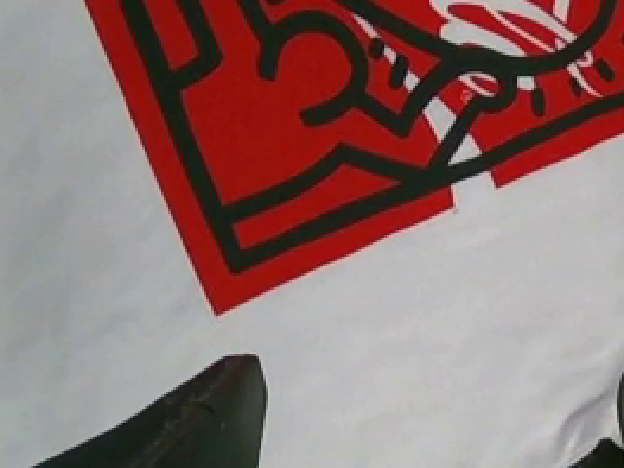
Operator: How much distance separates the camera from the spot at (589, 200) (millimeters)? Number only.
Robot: 384
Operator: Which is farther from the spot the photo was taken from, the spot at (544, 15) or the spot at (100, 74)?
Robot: spot at (544, 15)
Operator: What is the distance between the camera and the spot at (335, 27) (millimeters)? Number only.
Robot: 338
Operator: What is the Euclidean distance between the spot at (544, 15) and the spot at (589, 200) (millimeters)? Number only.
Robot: 80
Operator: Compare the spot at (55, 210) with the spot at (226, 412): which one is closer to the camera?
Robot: spot at (226, 412)
